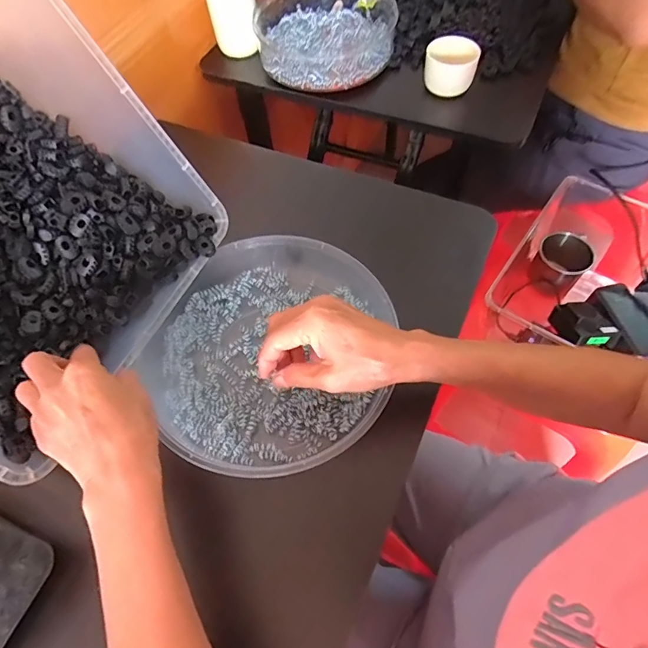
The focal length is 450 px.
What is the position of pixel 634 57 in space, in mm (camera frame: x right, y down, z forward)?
(462, -397, 665)

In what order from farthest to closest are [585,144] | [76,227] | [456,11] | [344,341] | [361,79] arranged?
1. [585,144]
2. [456,11]
3. [361,79]
4. [76,227]
5. [344,341]

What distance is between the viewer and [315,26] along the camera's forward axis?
26.52 inches

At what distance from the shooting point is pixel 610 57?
2.217ft

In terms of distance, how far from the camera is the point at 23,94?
1.357ft

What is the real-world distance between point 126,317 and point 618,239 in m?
0.79

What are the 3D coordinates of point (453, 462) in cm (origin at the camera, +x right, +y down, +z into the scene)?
(15.7, 16.8, 54.1)

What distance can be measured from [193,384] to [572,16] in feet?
2.59

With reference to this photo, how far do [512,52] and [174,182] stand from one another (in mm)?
542

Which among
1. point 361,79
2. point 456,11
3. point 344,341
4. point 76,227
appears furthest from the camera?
point 456,11

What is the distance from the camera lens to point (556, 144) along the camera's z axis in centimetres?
81.9

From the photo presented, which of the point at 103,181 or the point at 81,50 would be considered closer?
the point at 81,50

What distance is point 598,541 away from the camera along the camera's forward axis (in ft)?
0.77

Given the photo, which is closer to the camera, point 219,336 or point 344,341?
point 344,341

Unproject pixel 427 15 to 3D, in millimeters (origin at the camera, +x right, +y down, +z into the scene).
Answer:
(166, -492, 713)

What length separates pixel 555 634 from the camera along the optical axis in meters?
0.22

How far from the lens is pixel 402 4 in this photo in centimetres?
75.1

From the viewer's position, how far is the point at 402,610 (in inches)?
18.60

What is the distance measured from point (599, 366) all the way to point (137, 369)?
399 mm

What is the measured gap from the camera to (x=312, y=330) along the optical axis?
1.059 ft

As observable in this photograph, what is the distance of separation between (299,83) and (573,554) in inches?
24.37

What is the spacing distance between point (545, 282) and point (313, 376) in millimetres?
579

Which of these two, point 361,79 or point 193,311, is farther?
point 361,79
